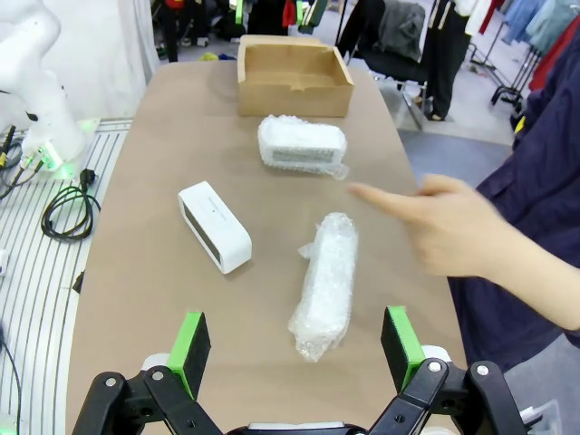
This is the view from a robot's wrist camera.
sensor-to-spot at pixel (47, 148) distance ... 67 cm.
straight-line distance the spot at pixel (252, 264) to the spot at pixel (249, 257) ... 2 cm.
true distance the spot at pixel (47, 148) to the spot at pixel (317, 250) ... 73 cm.
